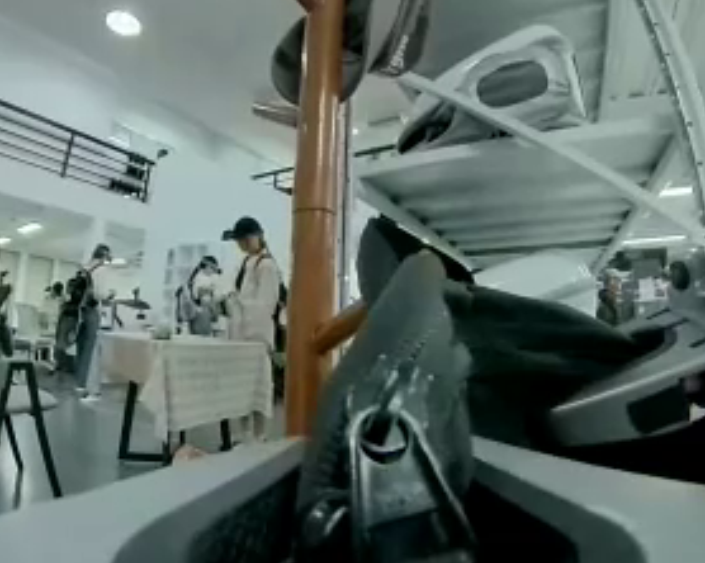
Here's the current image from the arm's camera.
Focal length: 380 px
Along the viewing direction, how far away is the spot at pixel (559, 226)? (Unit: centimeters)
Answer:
Looks like 107.3 centimeters.
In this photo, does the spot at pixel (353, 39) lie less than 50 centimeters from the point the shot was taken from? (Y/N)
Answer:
Y.
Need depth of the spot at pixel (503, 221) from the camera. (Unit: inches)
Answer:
The camera is 41.4 inches from the spot at pixel (503, 221).
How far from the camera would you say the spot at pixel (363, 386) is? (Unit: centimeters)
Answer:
I'd say 9.4 centimeters.
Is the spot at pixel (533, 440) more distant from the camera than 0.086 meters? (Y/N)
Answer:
Y.
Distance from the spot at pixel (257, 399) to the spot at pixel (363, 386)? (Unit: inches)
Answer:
Close to 88.6 inches.
